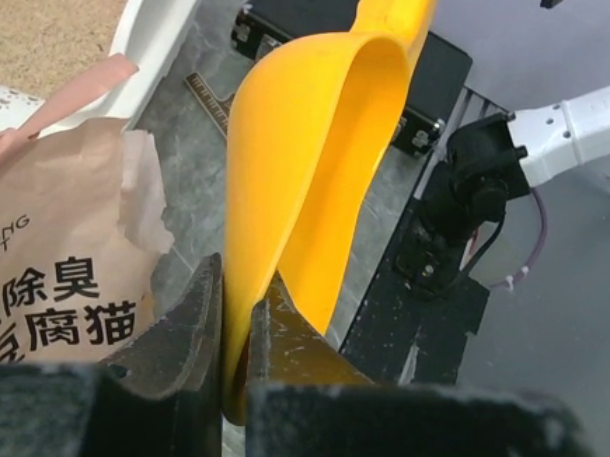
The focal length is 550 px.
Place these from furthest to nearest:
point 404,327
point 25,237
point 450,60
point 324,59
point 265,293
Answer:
point 450,60 > point 404,327 > point 25,237 > point 324,59 > point 265,293

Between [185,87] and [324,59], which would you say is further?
[185,87]

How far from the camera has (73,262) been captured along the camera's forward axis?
0.899ft

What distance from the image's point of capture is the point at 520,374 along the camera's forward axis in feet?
1.939

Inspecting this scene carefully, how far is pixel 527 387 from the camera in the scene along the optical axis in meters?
0.585

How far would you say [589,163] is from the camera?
833mm

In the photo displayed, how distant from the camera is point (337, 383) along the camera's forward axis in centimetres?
7.3

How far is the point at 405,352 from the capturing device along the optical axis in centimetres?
55.5

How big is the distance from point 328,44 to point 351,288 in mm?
448

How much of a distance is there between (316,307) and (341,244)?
23 mm

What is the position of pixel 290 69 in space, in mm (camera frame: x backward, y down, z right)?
(-144, -42, -4)

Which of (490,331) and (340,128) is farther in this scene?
(490,331)

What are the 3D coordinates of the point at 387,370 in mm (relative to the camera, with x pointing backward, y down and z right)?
(-537, 136, 79)

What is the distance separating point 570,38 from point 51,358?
29.50 inches

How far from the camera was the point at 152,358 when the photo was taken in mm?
82

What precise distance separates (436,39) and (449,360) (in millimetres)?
464

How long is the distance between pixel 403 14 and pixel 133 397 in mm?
169

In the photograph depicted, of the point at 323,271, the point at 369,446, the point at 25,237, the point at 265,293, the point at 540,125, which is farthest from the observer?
the point at 540,125

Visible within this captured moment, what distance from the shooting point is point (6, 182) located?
0.716ft

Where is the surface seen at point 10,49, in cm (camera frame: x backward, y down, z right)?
(-56.3, -19.3, -31.8)

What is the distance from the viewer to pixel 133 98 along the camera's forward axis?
0.463 m

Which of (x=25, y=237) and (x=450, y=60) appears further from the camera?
(x=450, y=60)

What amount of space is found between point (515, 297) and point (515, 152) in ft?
0.651
